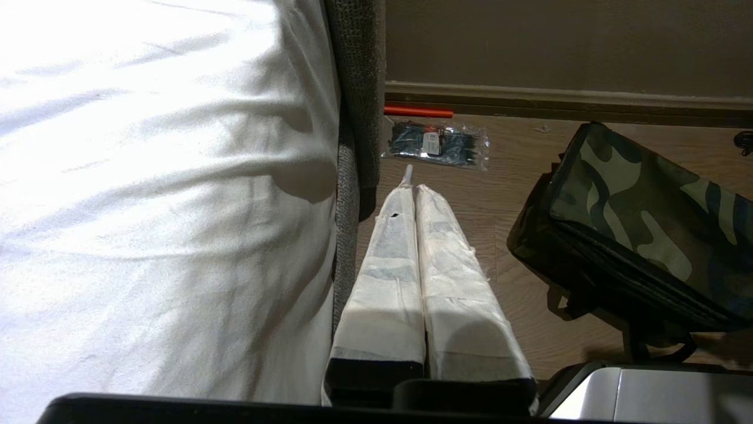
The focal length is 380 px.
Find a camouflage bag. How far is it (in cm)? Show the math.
Pixel: (631, 231)
Opposite edges: (612, 314), (686, 169)
Span in pixels = √((686 - 612)² + (314 - 169)²) = 163 px
Real span ≈ 25.6 cm
Depth = focal length · real span / span in pixels = 380 · 25.6 / 163 = 59.7 cm
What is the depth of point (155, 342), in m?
0.136
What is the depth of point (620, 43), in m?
0.649
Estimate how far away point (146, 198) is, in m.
0.148
